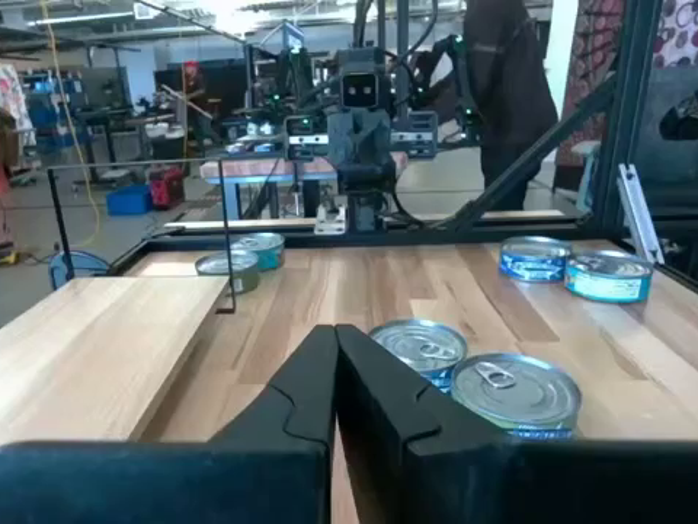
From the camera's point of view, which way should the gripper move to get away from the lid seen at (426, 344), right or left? left
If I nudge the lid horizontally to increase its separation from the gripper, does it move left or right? right
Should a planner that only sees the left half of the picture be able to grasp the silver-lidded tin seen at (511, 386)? no
